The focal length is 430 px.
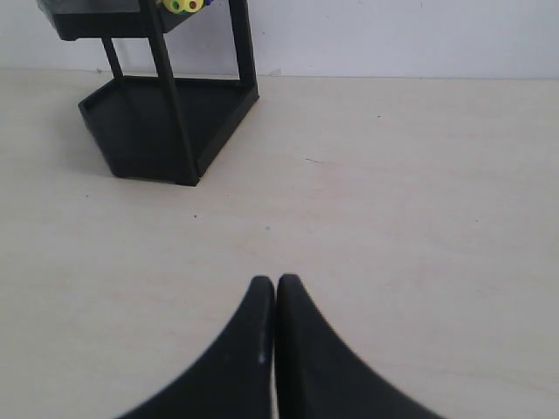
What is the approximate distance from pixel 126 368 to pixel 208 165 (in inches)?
9.82

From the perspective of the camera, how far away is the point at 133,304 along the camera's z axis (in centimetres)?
34.3

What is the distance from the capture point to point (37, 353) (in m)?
0.314

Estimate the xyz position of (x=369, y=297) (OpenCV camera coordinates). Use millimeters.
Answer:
(69, 80, 326)

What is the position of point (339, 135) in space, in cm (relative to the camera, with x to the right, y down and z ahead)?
(7.5, -6.8, 52.7)

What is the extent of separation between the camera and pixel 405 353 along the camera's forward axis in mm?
287

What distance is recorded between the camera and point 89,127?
0.575 meters

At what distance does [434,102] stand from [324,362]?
21.84 inches

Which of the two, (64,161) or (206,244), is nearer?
(206,244)

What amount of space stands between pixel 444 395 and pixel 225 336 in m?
0.231

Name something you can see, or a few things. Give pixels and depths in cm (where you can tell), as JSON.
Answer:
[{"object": "yellow tag", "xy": [182, 6]}, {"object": "rack", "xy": [162, 122], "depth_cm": 56.5}]

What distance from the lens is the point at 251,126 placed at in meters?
0.570

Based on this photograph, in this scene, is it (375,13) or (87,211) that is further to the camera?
(375,13)

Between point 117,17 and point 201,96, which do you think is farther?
point 201,96

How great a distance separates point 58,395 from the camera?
28.6 centimetres

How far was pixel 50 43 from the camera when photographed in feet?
2.593

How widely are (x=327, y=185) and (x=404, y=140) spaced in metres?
0.124

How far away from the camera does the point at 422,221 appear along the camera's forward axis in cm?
38.8
